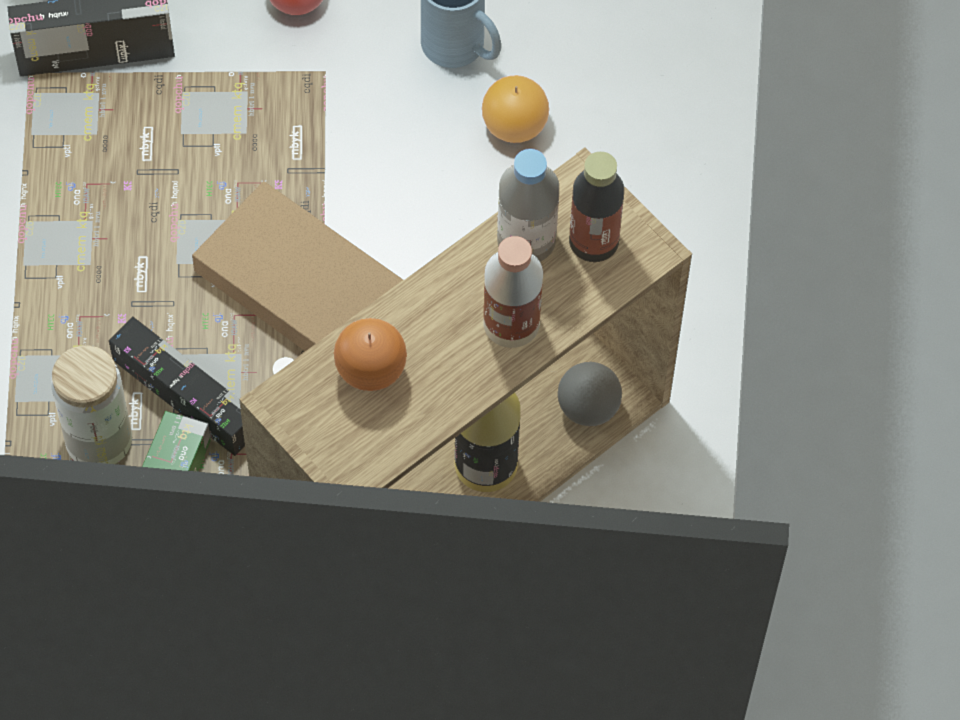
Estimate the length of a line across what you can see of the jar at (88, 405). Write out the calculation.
Physical span ~ 6.7 cm
Edge pixels: (57, 412), (124, 399)
Apparent span = sqrt((124 - 57)**2 + (412 - 399)**2) = 68 px
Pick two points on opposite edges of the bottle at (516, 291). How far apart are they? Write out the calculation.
Physical span ~ 5.2 cm
Edge pixels: (484, 291), (541, 292)
Apparent span = sqrt((541 - 484)**2 + (292 - 291)**2) = 57 px
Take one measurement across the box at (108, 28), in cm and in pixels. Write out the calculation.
Physical span ~ 17.1 cm
Edge pixels: (12, 41), (169, 21)
Apparent span = sqrt((169 - 12)**2 + (41 - 21)**2) = 158 px
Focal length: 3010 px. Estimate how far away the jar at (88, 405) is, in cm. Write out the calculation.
Depth = focal length * physical span / apparent span = 3010 * 6.7 / 68 = 296.6 cm
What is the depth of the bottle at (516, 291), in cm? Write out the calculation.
Depth = focal length * physical span / apparent span = 3010 * 5.2 / 57 = 274.6 cm
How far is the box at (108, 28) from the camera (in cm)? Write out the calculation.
Depth = focal length * physical span / apparent span = 3010 * 17.1 / 158 = 325.8 cm
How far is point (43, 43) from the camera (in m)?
3.278
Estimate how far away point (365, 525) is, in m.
2.514
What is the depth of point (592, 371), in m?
3.080
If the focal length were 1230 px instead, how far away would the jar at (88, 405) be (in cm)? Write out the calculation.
Depth = focal length * physical span / apparent span = 1230 * 6.7 / 68 = 121.2 cm
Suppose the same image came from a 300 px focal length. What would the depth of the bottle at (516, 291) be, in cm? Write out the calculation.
Depth = focal length * physical span / apparent span = 300 * 5.2 / 57 = 27.4 cm
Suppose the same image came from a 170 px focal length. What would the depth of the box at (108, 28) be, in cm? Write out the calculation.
Depth = focal length * physical span / apparent span = 170 * 17.1 / 158 = 18.4 cm
